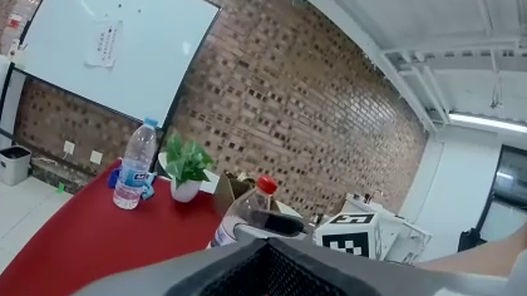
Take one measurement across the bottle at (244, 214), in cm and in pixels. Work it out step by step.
Actual size ≈ 5.0 cm
Edge pixels: (231, 206), (259, 223)
Size in pixels = √((259 − 231)² + (223 − 206)²) = 33 px
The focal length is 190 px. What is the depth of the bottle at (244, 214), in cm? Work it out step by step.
Distance from the camera = focal length × actual size / size in pixels = 190 × 5.0 / 33 = 28.8 cm
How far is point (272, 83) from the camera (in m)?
1.687
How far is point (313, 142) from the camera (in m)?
1.999
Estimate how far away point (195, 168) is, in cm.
54.9
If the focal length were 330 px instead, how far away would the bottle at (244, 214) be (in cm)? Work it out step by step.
Distance from the camera = focal length × actual size / size in pixels = 330 × 5.0 / 33 = 50.0 cm
